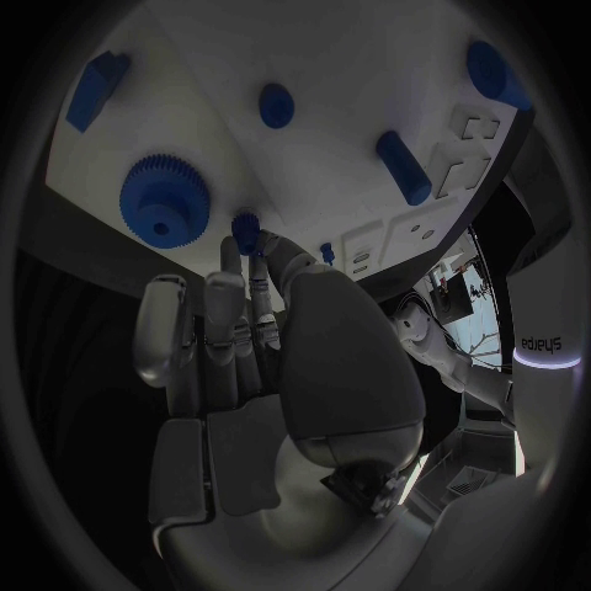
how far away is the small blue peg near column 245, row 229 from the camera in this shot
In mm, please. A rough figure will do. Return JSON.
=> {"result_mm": 118}
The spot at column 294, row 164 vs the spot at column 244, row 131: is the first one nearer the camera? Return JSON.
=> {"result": false}
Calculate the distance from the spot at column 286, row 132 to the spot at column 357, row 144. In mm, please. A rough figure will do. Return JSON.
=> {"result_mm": 43}
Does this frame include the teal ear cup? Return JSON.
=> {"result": false}
